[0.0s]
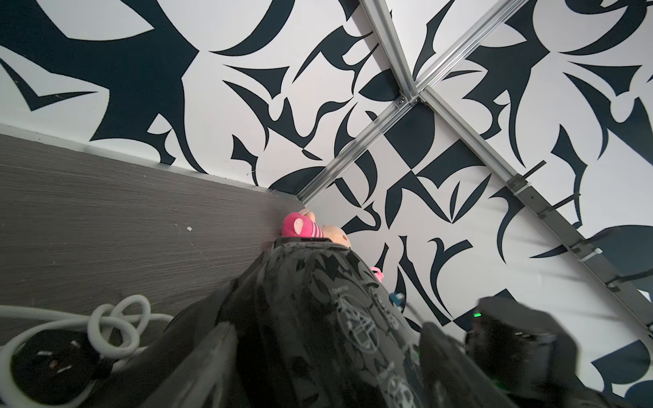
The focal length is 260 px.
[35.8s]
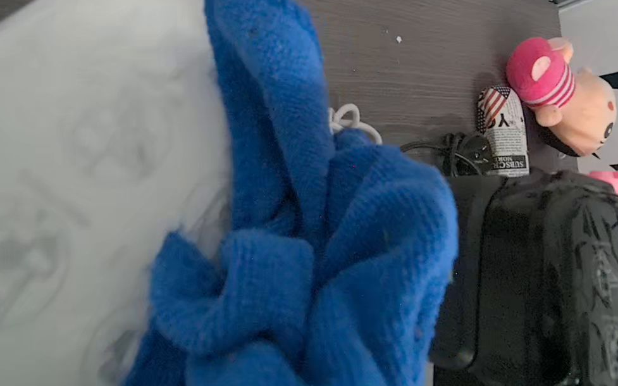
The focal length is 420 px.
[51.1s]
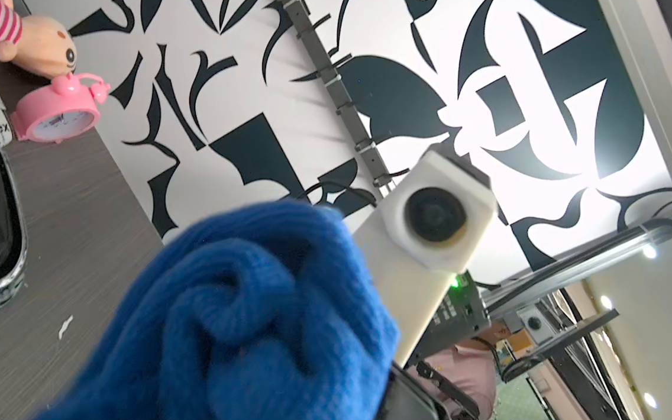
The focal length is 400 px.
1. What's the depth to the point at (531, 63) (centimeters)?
75.6
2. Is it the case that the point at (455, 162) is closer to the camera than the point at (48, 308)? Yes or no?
yes
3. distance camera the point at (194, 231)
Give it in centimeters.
9.2
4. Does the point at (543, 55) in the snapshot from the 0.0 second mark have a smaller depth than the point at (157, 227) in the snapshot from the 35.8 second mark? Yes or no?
no
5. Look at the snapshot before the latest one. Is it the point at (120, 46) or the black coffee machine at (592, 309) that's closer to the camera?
point at (120, 46)
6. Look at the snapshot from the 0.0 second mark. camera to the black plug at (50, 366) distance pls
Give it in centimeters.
18.4
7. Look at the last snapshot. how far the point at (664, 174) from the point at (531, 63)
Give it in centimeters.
32.8
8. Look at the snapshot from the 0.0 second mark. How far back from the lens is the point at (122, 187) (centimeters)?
33.9
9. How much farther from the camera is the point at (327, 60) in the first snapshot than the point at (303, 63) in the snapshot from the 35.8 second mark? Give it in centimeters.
38.9
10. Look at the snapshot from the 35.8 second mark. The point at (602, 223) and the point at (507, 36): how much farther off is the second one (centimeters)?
39.8
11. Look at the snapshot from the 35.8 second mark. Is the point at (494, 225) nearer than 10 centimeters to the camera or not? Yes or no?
no
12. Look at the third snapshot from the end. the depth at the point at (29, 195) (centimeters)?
25.1
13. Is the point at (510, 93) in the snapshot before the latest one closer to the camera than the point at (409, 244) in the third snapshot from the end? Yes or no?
yes
